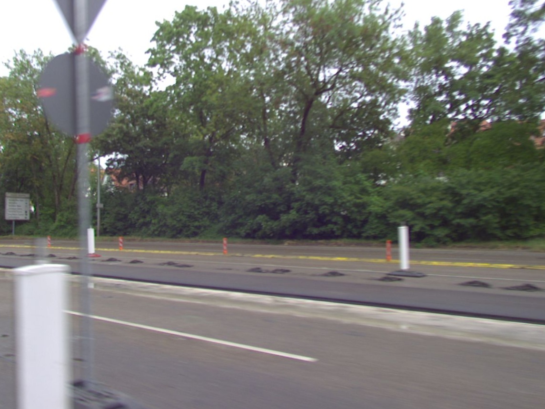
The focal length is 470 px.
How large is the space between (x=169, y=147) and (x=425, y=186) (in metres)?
19.0

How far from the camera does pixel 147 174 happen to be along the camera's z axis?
36.4 metres

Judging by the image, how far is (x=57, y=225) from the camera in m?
41.4

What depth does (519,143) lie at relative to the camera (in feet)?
86.9

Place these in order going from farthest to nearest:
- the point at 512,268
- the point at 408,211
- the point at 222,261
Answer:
1. the point at 408,211
2. the point at 222,261
3. the point at 512,268

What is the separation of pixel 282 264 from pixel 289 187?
14068 millimetres

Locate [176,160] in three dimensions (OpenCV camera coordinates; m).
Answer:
(-7.95, -3.51, 38.66)

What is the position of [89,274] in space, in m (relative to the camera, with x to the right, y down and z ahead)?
(-5.52, 2.05, 13.73)

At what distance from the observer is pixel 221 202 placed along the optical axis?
3561 centimetres

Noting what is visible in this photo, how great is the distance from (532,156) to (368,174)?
781 cm

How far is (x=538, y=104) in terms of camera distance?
72.6 feet

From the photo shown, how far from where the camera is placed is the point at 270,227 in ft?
89.5

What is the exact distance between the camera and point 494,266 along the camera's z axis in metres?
15.0

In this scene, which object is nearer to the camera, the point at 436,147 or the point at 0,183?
the point at 436,147

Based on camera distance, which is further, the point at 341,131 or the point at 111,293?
the point at 341,131

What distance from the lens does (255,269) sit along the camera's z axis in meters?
14.1

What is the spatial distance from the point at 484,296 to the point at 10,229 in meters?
47.0

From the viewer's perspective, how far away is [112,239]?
3542 centimetres

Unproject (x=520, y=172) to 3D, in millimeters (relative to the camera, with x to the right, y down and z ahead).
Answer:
(10601, -1314, 22276)

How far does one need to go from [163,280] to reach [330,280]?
423 cm

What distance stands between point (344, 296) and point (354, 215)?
54.5 ft

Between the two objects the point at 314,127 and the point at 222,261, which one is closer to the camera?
the point at 222,261

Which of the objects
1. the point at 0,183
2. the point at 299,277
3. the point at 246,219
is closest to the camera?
the point at 299,277
